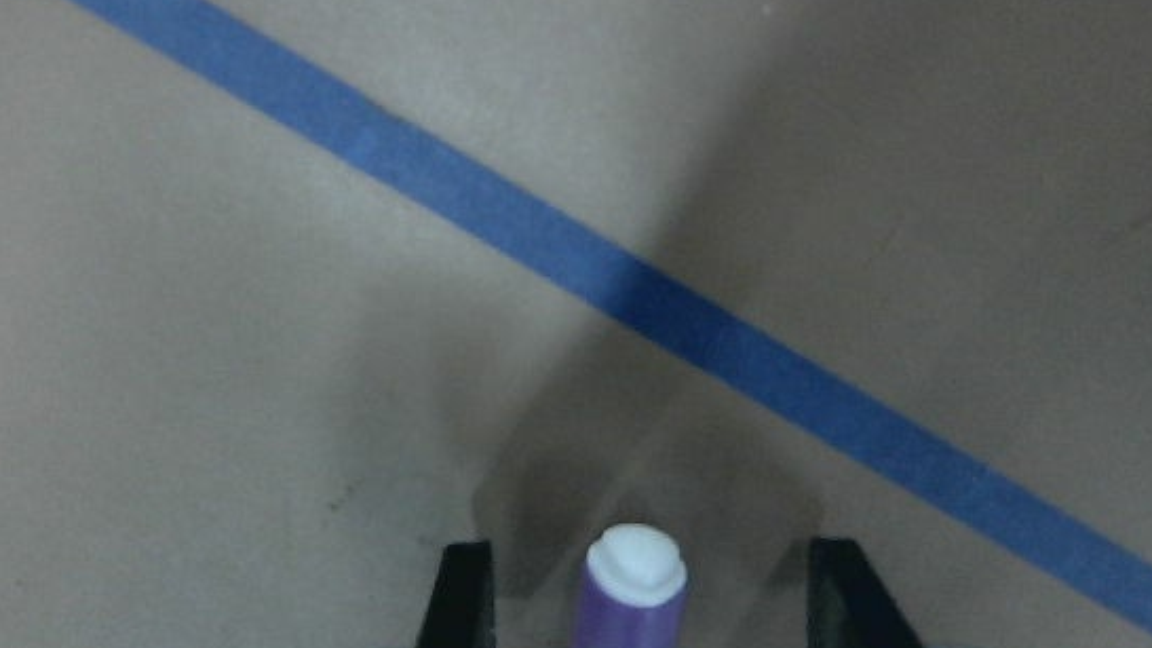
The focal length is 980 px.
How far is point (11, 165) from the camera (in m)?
0.14
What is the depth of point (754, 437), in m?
0.15
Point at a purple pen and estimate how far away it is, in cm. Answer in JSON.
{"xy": [631, 604], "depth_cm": 14.3}
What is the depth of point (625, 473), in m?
0.15
